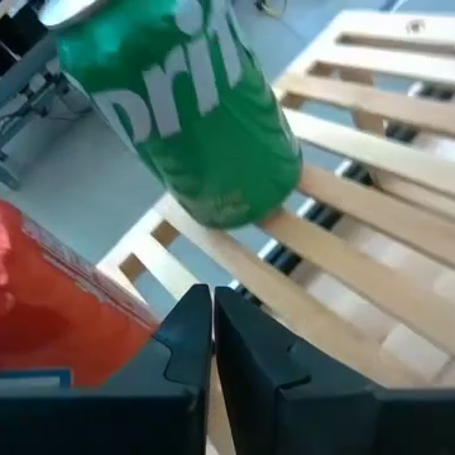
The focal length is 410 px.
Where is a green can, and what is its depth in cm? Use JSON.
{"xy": [158, 58], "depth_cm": 13.1}
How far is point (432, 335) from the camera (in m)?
0.136
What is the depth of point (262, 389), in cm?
6.4
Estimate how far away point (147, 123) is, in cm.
14.8
